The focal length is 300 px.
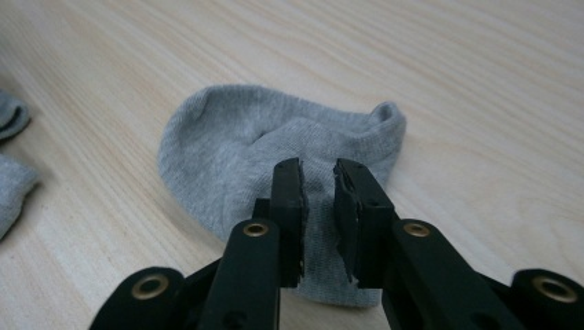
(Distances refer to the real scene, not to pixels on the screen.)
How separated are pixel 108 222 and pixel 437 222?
0.14m

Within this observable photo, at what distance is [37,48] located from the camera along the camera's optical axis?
0.576 feet

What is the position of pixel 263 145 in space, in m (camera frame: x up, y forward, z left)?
(0.008, 0.118, 0.011)

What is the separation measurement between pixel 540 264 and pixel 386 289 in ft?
0.29

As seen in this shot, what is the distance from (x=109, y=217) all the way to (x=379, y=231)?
113mm

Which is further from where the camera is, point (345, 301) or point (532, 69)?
point (532, 69)

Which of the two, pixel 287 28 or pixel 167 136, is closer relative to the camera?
pixel 167 136

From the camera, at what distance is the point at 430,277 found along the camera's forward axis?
5.4 centimetres

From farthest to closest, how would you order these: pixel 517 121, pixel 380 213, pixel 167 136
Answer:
pixel 517 121
pixel 167 136
pixel 380 213

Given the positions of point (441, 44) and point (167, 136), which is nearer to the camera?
point (167, 136)

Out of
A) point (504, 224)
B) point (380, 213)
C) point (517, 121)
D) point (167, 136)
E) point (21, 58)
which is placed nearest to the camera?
point (380, 213)

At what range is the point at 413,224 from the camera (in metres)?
0.07

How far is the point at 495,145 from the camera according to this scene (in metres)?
0.14

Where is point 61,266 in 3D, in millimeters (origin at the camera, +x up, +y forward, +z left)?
(-40, 117, 91)

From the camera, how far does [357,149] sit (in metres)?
0.11

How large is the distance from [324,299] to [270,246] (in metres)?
0.04

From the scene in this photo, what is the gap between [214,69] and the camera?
16.7 cm

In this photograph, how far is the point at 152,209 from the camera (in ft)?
0.42

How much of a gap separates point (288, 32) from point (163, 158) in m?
0.12

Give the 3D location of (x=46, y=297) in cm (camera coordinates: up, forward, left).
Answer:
(-5.0, 11.2, 9.2)

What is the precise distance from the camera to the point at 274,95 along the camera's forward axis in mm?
129

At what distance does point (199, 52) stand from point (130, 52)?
40 millimetres

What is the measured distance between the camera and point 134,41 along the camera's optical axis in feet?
0.58
